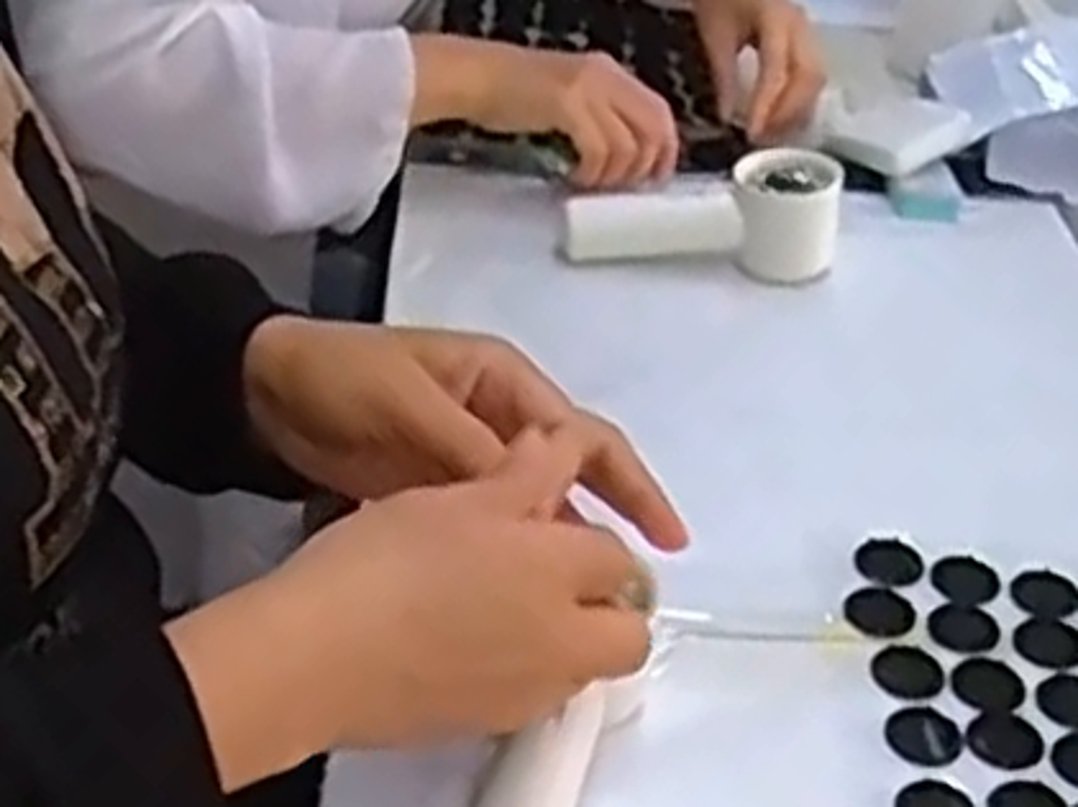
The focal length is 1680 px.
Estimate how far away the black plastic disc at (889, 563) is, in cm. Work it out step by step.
Edge pixels: (853, 564), (924, 564)
Actual size: about 3.1 cm
Size in pixels = 924 - 853 = 71 px
Depth = focal length * actual size / size in pixels = 1680 * 3.1 / 71 = 73.4 cm
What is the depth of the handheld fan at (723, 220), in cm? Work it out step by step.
Edge pixels: (564, 204), (837, 232)
Actual size: about 14.9 cm
Size in pixels = sqrt((837 - 564)^2 + (232 - 204)^2) = 274 px
Depth = focal length * actual size / size in pixels = 1680 * 14.9 / 274 = 91.4 cm
